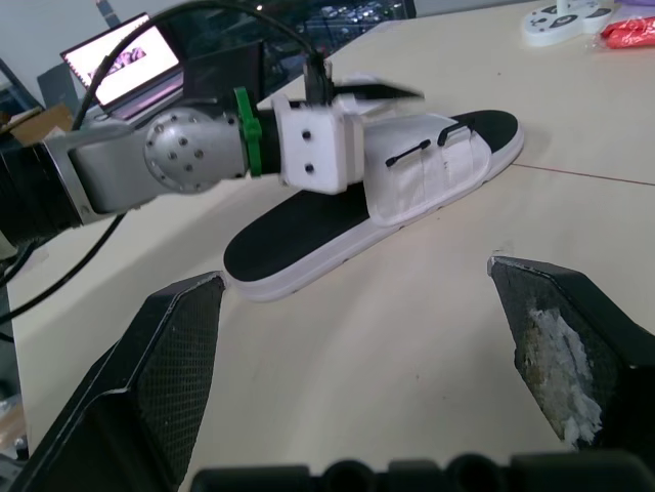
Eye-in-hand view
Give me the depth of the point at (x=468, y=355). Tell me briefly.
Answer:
Roughly 19.7 centimetres.
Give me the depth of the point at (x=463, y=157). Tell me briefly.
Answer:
Roughly 28.2 centimetres.
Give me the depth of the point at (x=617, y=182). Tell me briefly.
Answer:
Roughly 25.1 centimetres.
